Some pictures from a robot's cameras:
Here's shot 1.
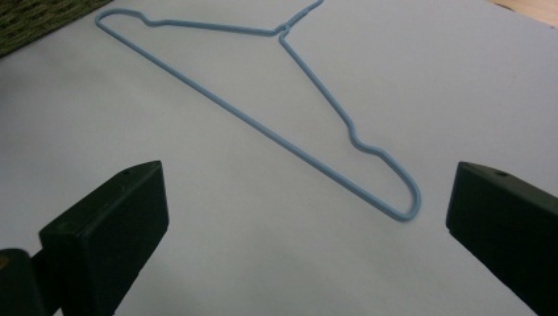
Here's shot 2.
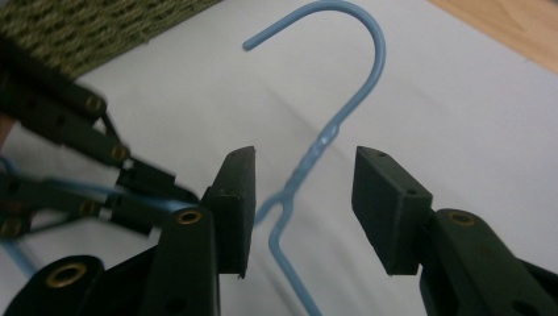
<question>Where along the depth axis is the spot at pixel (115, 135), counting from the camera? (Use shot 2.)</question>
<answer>Approx. 0.131m</answer>
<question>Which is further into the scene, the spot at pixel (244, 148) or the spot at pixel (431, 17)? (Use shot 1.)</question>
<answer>The spot at pixel (431, 17)</answer>
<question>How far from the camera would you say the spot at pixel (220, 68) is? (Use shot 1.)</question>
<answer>Approx. 0.289m</answer>
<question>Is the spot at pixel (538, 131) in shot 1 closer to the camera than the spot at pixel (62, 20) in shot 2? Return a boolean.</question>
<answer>False</answer>
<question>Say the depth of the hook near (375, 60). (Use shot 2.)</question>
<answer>Approx. 0.211m</answer>
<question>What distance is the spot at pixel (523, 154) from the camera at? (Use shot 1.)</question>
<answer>Approx. 0.228m</answer>
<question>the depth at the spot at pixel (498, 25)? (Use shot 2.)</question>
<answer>Approx. 0.241m</answer>
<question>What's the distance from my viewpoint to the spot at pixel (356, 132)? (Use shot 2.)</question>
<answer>Approx. 0.186m</answer>
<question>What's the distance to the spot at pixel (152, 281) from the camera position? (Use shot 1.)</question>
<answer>Approx. 0.199m</answer>
